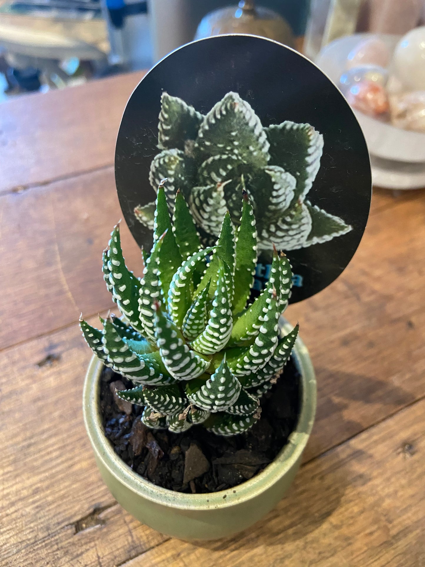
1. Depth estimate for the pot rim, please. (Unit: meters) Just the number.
0.190
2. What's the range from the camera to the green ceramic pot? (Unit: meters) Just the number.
0.189
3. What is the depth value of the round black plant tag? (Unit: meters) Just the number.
0.196
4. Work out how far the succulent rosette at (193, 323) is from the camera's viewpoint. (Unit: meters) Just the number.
0.184
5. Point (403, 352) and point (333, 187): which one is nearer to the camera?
point (333, 187)
